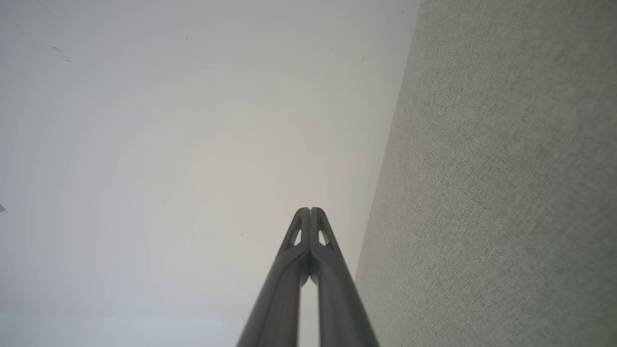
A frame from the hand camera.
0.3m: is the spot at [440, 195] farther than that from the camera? no
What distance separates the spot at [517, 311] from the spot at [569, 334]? Roughly 0.026m in a straight line.
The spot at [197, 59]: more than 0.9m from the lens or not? no
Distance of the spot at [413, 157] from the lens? Depth: 0.235m.
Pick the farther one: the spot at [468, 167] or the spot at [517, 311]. Looks like the spot at [468, 167].
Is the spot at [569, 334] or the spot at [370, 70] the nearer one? The spot at [569, 334] is closest.
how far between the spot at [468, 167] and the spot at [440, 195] Around 0.038m, point to point.
